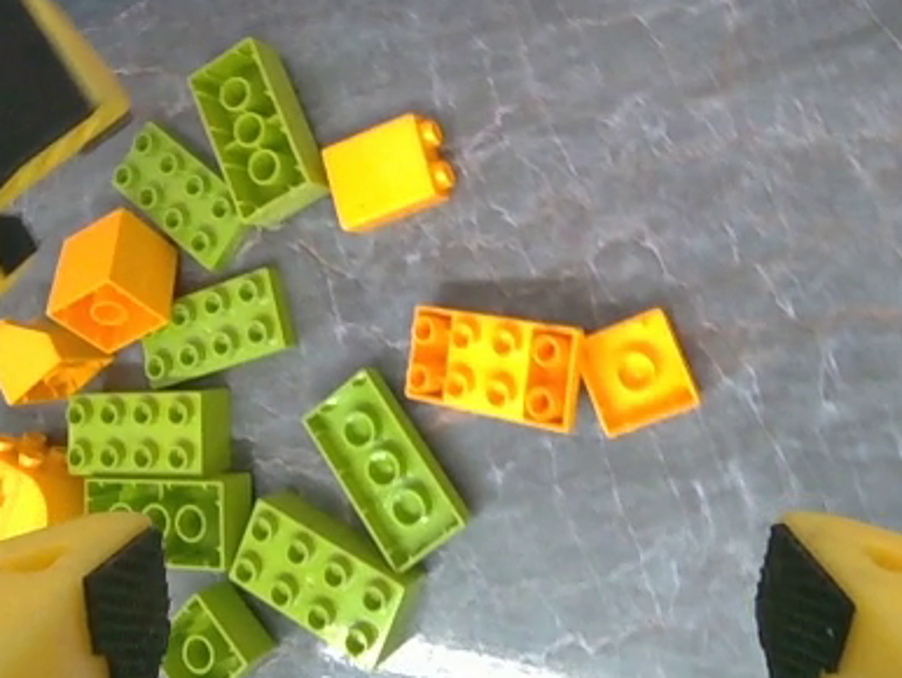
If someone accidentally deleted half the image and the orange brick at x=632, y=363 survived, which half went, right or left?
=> left
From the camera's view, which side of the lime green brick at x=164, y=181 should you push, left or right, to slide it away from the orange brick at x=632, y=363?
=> right
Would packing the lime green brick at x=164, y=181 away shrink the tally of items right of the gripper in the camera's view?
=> no
